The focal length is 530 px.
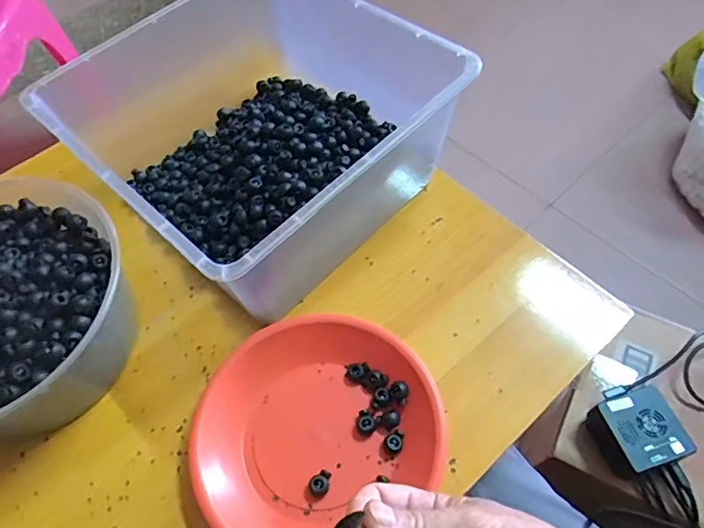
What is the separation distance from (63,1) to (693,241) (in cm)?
191.9

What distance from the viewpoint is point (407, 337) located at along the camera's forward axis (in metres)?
0.47

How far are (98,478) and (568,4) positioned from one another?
185.8 centimetres

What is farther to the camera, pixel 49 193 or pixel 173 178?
pixel 173 178

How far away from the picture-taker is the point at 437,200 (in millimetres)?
554

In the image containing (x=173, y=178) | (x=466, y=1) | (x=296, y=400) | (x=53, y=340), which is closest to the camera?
(x=53, y=340)

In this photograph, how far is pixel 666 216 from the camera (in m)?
1.06

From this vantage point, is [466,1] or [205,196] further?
[466,1]

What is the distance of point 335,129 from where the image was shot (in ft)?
1.79

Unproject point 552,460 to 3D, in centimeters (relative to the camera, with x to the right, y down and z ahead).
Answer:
(22.7, 22.3, 59.5)

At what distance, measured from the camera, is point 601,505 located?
1.853 ft

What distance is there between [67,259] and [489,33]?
180.4cm

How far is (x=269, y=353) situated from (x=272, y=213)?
5.30 inches

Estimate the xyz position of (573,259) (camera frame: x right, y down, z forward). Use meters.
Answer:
(0.469, -0.009, 1.112)

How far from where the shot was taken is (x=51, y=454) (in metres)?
0.44

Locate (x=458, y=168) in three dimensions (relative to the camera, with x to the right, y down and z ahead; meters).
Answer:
(0.243, -0.217, 1.196)

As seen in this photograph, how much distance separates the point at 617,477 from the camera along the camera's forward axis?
56.4 centimetres

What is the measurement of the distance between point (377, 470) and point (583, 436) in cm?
30.0

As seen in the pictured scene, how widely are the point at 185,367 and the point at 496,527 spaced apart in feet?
0.99

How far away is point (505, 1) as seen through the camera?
1788 mm

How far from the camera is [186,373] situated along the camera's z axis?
0.47 m

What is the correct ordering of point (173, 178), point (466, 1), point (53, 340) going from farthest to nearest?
point (466, 1), point (173, 178), point (53, 340)

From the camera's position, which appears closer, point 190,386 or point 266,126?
point 190,386
